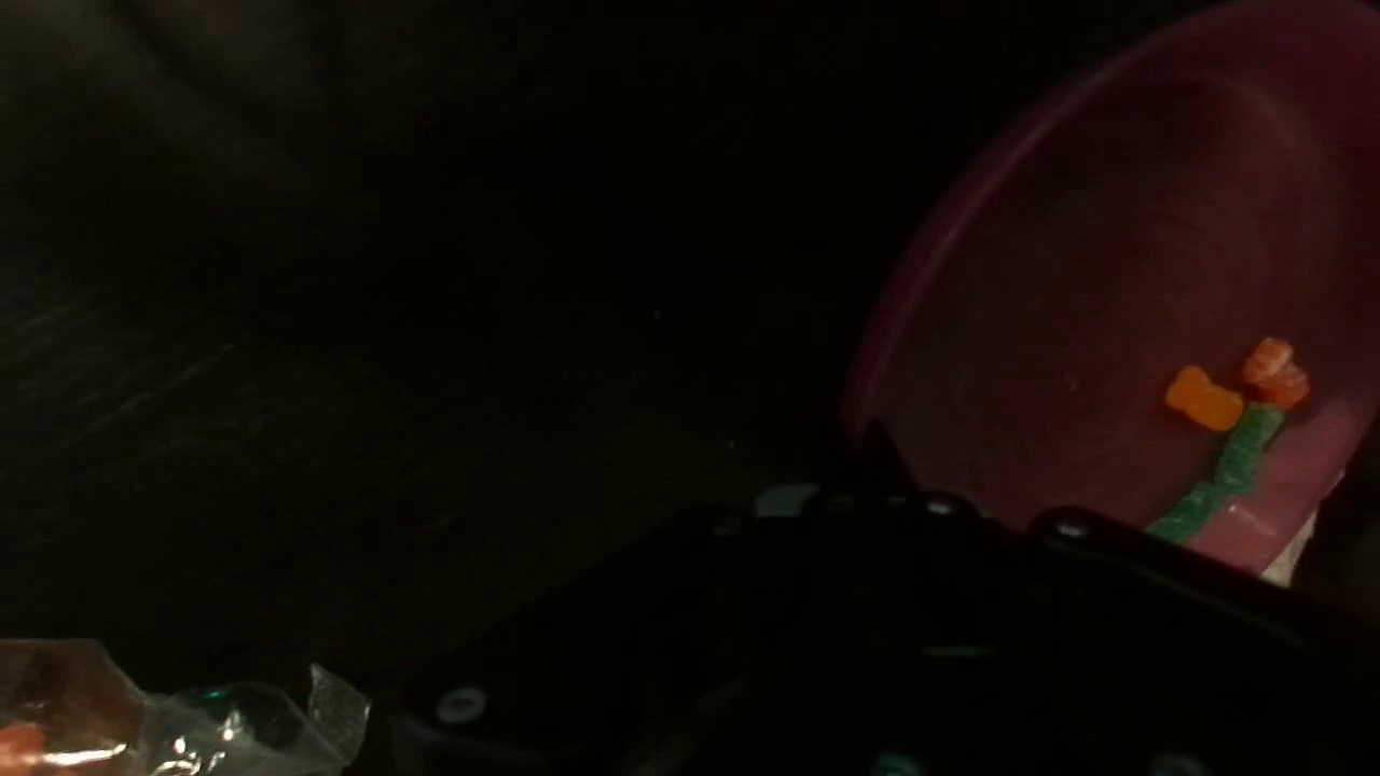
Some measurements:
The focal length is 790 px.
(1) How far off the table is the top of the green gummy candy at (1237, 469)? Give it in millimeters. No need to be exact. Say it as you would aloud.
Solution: Fifty-eight millimetres
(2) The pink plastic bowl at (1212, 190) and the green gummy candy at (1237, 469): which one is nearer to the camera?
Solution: The pink plastic bowl
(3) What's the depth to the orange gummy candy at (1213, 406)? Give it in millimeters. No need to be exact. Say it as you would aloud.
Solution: Two hundred twenty-six millimetres
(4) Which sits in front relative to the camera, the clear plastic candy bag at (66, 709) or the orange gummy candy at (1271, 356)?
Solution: The clear plastic candy bag
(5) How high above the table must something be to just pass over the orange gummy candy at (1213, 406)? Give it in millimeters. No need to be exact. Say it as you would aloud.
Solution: Fifty-three millimetres
